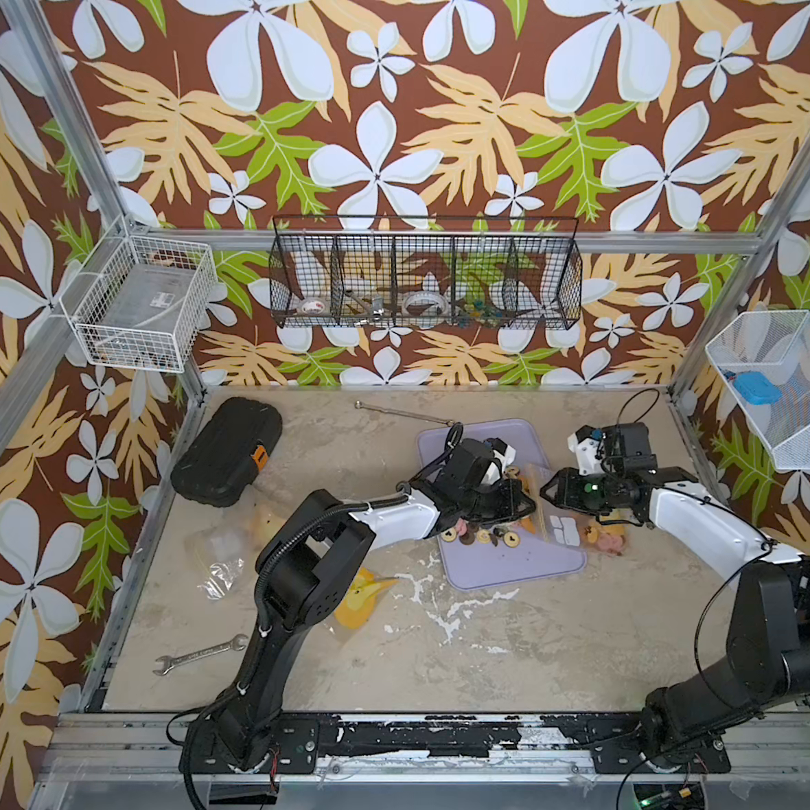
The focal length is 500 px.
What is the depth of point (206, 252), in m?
0.92
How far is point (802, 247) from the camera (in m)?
0.88
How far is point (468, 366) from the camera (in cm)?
122.2
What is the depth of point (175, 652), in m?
0.85
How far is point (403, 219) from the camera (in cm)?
93.7
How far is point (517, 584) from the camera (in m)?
0.92
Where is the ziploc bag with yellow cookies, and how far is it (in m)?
(211, 550), 0.926 m
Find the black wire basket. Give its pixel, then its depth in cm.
(497, 272), 98.8 cm
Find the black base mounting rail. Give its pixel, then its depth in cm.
(616, 743), 74.2 cm
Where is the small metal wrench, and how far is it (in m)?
(170, 661), 0.827 m
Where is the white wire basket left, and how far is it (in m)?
(139, 303), 0.870 m
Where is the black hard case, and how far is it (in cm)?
(233, 446), 103.8 cm
